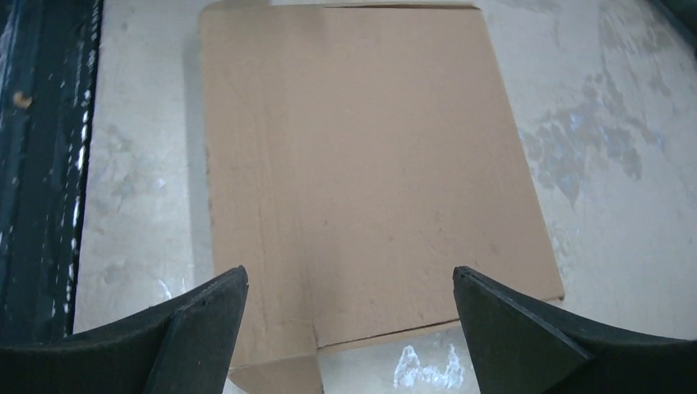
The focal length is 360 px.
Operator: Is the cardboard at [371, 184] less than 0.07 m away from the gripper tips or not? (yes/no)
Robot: No.
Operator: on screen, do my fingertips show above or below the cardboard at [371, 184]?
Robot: Below.
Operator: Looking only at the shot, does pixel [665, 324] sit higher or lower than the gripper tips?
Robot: Lower.
